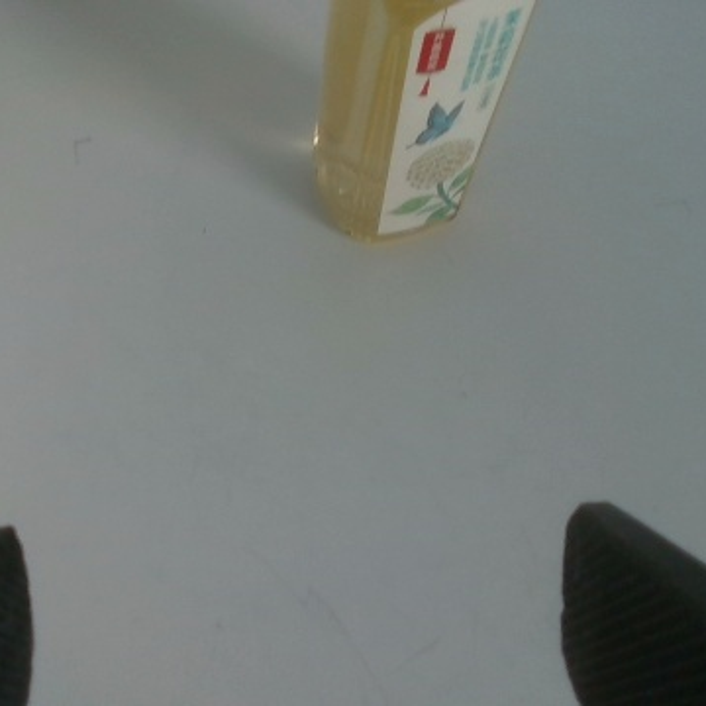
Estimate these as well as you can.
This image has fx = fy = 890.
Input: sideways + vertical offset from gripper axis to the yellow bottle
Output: Right 4.1 cm; up 6.1 cm.
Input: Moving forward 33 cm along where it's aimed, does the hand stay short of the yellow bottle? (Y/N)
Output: N.
